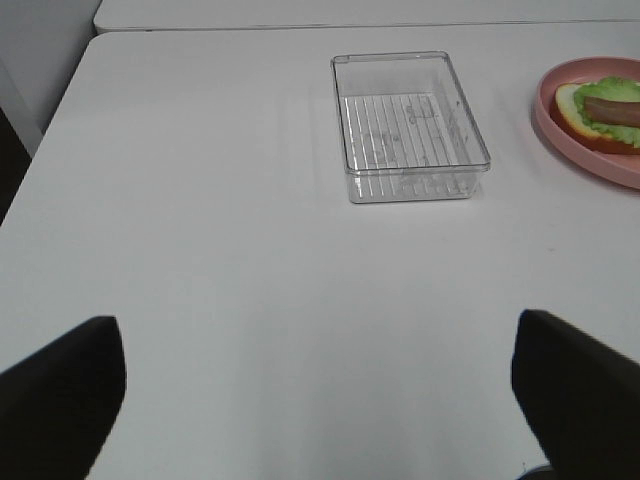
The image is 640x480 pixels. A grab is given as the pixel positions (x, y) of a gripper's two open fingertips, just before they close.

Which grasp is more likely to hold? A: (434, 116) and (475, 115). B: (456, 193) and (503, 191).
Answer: A

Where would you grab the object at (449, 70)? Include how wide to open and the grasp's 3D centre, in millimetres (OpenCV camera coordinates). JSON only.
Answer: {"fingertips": [[430, 119], [482, 120]], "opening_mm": 55, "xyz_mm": [147, -104, 528]}

